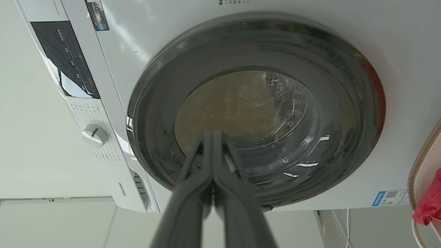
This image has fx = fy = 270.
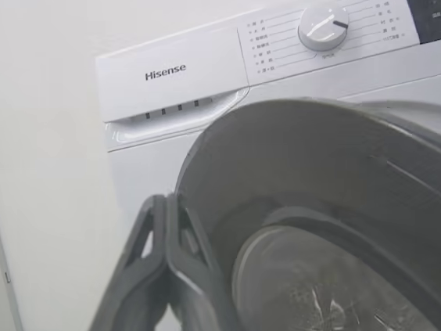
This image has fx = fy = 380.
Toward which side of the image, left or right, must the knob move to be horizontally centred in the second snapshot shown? left
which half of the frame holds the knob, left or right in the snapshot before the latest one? left
